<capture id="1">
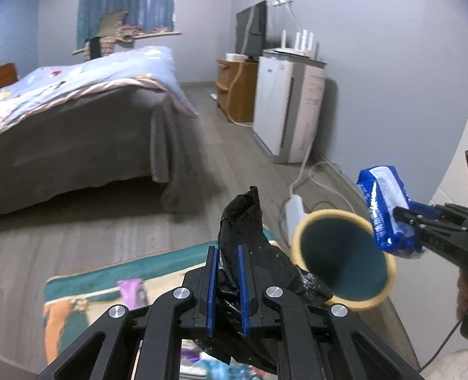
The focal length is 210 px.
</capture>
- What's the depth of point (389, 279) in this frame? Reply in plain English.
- From the look of it, point (389, 279) is 32.5 centimetres from the camera.
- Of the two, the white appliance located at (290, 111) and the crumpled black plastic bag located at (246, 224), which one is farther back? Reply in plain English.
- Of the white appliance located at (290, 111) and the crumpled black plastic bag located at (246, 224), the more remote from the camera is the white appliance.
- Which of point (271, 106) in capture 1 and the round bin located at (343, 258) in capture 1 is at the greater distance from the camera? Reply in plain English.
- Of point (271, 106) in capture 1 and the round bin located at (343, 258) in capture 1, the camera is farther from point (271, 106) in capture 1.
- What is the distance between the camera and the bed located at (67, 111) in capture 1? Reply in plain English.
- The bed located at (67, 111) in capture 1 appears at a camera distance of 53.7 centimetres.
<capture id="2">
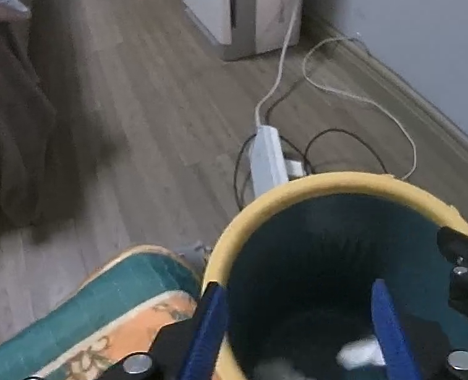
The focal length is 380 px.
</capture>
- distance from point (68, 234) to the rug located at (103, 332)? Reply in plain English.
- The Euclidean distance from point (68, 234) to the rug located at (103, 332) measures 41.4 centimetres.
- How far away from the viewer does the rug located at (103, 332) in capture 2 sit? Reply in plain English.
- From the look of it, the rug located at (103, 332) in capture 2 is 29.4 centimetres from the camera.
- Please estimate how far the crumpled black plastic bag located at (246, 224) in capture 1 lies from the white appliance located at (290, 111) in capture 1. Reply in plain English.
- Measured point to point, the crumpled black plastic bag located at (246, 224) in capture 1 and the white appliance located at (290, 111) in capture 1 are 96.3 centimetres apart.
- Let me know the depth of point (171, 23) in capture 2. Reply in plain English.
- Point (171, 23) in capture 2 is at a depth of 114.7 centimetres.
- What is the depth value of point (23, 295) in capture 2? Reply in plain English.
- From the look of it, point (23, 295) in capture 2 is 58.2 centimetres from the camera.
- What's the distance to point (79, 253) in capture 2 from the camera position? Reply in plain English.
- The depth of point (79, 253) in capture 2 is 63.1 centimetres.
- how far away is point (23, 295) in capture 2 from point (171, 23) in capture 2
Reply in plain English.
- As the crow flies, point (171, 23) in capture 2 to point (23, 295) in capture 2 is 92.4 centimetres.
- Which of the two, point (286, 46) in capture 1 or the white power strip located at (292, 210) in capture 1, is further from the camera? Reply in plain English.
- Comparing how far point (286, 46) in capture 1 and the white power strip located at (292, 210) in capture 1 are from the camera, the farther is point (286, 46) in capture 1.
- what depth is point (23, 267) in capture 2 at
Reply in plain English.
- The camera is separated from point (23, 267) in capture 2 by 61.7 centimetres.
